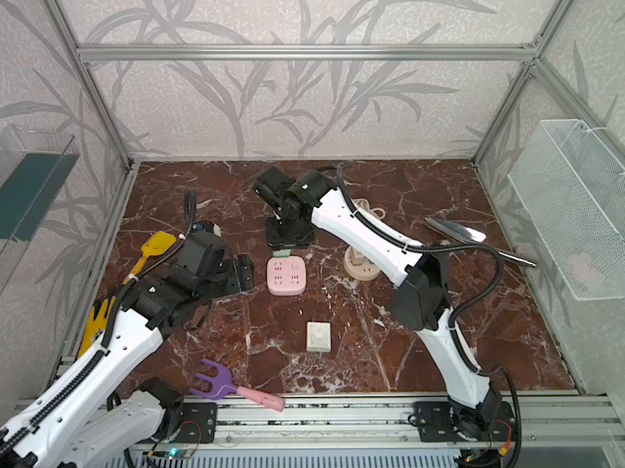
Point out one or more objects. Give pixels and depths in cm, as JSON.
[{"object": "white USB charger plug", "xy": [318, 335], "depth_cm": 84.4}, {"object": "aluminium frame", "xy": [544, 420], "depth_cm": 76.9}, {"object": "aluminium base rail", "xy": [546, 424], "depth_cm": 76.7}, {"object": "purple pink garden fork", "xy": [222, 387], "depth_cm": 78.0}]
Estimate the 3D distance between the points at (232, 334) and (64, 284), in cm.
46.1
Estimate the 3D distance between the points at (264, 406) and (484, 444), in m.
0.45
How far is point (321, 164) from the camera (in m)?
1.24
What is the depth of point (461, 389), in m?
0.64
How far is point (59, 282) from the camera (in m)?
0.93
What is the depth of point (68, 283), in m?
0.97
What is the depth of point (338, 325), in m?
0.89
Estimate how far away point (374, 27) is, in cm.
94.3
